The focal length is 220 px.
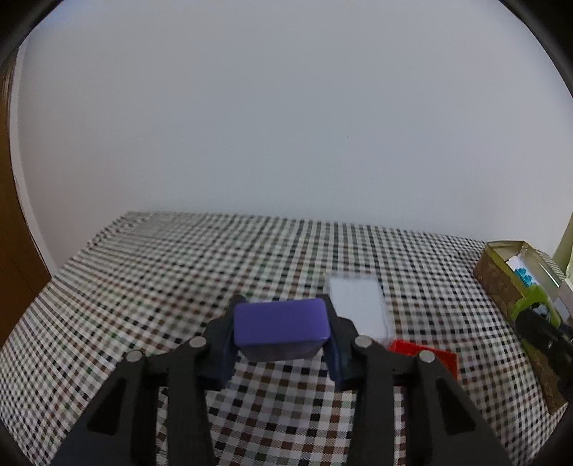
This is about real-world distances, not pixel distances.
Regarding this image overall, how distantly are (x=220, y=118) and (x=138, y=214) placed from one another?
23.0cm

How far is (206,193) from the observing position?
340 millimetres

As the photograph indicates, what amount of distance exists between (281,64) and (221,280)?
0.284m

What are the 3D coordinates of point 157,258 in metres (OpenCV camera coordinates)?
(-0.155, 0.021, 0.238)

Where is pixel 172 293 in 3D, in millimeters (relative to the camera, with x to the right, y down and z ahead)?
(-109, 52, 192)

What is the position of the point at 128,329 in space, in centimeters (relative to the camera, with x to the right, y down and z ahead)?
(-14.0, 7.9, 15.0)

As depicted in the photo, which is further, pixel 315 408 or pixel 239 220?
pixel 239 220

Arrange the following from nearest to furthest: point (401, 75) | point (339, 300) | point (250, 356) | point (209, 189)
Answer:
point (250, 356) < point (339, 300) < point (401, 75) < point (209, 189)

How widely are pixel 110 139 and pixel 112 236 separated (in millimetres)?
208

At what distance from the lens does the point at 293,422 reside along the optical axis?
10.2 centimetres

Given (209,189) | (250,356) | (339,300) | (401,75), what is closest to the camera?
(250,356)

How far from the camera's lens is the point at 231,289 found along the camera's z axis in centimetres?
20.2

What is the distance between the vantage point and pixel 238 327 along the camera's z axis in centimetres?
8.1

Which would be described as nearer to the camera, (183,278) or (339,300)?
(339,300)

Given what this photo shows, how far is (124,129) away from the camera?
0.948 ft

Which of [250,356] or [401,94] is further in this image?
[401,94]

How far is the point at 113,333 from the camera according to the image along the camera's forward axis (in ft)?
0.468

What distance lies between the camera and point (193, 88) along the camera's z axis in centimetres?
25.1

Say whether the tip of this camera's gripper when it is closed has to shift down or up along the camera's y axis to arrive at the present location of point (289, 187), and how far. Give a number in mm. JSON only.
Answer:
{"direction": "up", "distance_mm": 115}

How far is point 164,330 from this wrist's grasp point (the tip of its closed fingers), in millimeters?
112

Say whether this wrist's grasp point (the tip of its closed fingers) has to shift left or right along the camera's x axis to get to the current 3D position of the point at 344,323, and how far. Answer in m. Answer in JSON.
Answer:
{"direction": "right", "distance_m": 0.027}

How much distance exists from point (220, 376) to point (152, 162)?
380mm

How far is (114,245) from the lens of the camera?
0.848 ft

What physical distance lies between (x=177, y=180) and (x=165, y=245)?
0.133m

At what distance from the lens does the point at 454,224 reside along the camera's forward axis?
0.998 ft

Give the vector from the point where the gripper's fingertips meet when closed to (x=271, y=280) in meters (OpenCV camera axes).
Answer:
(-0.011, 0.004, 0.084)

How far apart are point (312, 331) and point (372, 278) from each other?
162 mm
